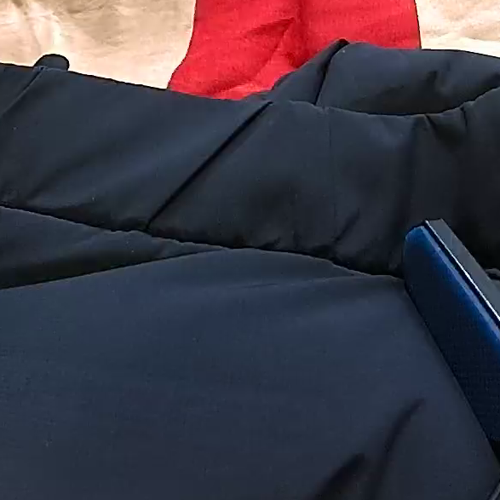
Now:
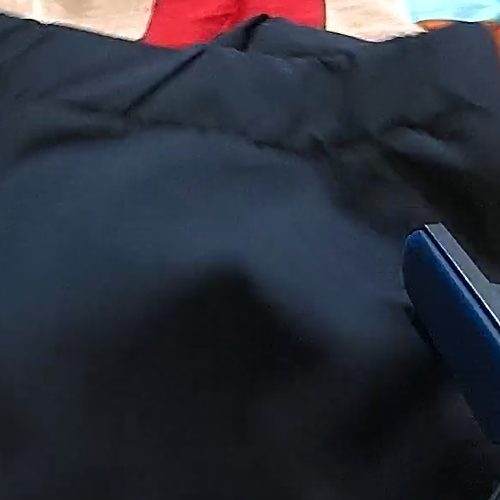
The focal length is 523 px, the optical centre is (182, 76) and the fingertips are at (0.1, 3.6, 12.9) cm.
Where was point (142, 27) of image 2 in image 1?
[182, 52]
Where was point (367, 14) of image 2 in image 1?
[468, 0]
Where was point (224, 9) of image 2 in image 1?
[281, 15]
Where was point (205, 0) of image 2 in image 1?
[257, 6]
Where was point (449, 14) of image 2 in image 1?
out of view
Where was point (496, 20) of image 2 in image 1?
out of view
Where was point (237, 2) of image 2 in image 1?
[297, 3]
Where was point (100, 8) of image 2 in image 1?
[130, 30]
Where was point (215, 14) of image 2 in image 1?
[270, 22]
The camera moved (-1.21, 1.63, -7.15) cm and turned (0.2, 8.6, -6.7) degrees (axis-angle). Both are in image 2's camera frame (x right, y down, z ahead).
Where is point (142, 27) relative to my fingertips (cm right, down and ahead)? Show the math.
In image 1: (182, 52)
Lens distortion: small
Corrected for the turn = (182, 52) rotated by (-0.2, -8.6, 6.7) degrees = (106, 49)
Parallax in x = 106 - 142 = -36 px
Pixels from centre = 106 - 182 = -76 px
Depth = (focal length * move right - pixels from centre * move ahead) / parallax = (523 * (-1.21) - (-76) * (-7.15)) / (-36) = (-632.83 - 543.4) / (-36) = -1176.23 / (-36) = 32.7 cm
Right of the camera = (x - centre x) * depth / focal length = (142 - 182) * 32.7 / 523 = -2.5 cm
Down from the camera = (y - centre y) * depth / focal length = (27 - 76) * 32.7 / 523 = -3.1 cm
From the fingertips = (right, down, depth) - fingertips = (-2.5, -3.1, 32.7) - (0.1, 3.6, 12.9) = (-2.6, -6.7, 19.8) cm
Is that point where the fingertips would close? no
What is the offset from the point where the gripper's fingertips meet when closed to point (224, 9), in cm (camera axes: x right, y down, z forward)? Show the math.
In image 1: (281, 15)
Lens distortion: too large to triangulate
Depth by eye: about 32.0 cm
Right of the camera = (x - centre x) * depth / focal length = (224 - 182) * 32.0 / 523 = 2.6 cm
Down from the camera = (y - centre y) * depth / focal length = (9 - 76) * 32.0 / 523 = -4.1 cm
From the fingertips = (right, down, depth) - fingertips = (2.6, -4.1, 32.0) - (0.1, 3.6, 12.9) = (2.5, -7.7, 19.1) cm
Is that point where the fingertips would close? no
